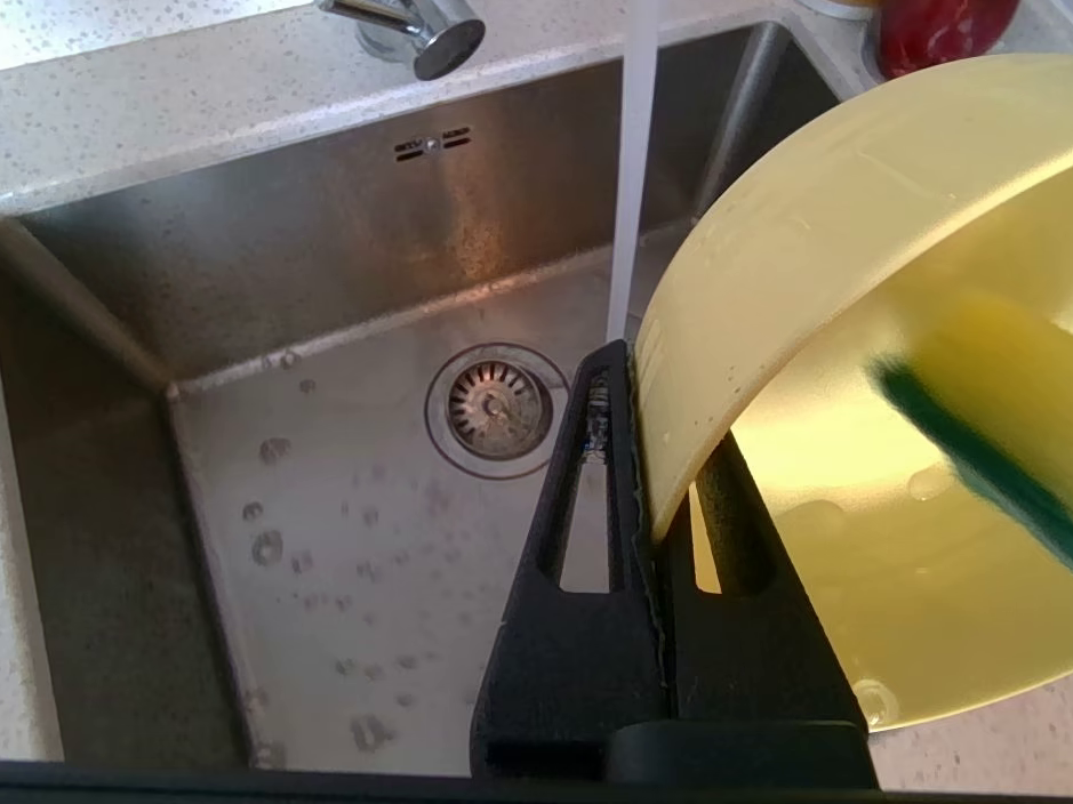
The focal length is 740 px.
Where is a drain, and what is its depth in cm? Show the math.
Location: (498, 388)
Opposite edges: (473, 474), (513, 343)
Size in pixels = √((513 − 473)² + (474 − 343)²) = 137 px
Real size ≈ 11.3 cm
Depth = focal length × real size ÷ size in pixels = 740 × 11.3 ÷ 137 = 61.0 cm
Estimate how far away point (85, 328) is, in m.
0.45
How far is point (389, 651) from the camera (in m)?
0.52
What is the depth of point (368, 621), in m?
0.53
